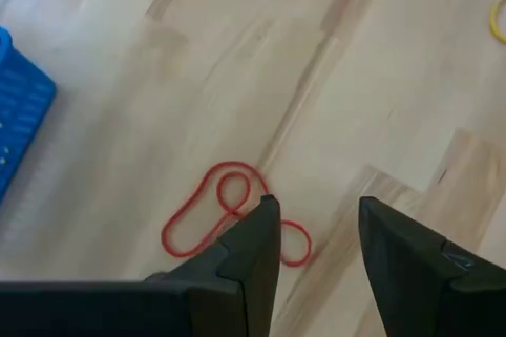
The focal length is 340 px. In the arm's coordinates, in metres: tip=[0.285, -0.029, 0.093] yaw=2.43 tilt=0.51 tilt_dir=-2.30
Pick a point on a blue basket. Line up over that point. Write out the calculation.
Blue basket: at (3, 101)
Spot straight below the gripper: (305, 208)
Offset right in the picture ≈ -0.166 m
Offset up in the picture ≈ 0.058 m
Picture right, in the arm's axes = (cos(yaw), sin(yaw)) = (cos(2.43), sin(2.43)) = (-0.757, 0.653)
Picture up, in the arm's axes = (-sin(yaw), cos(yaw)) = (-0.653, -0.757)
Move = offset right × picture right + offset up × picture up = -0.166 × (-0.757, 0.653) + 0.058 × (-0.653, -0.757) = (0.088, -0.152) m
New position = tip + move = (0.285, -0.029) + (0.088, -0.152) = (0.373, -0.181) m
Distance to move = √(0.088² + (-0.152)²) = 0.176 m
Lined up before moving (within 0.02 m)? 0.176 ≥ 0.02, so no
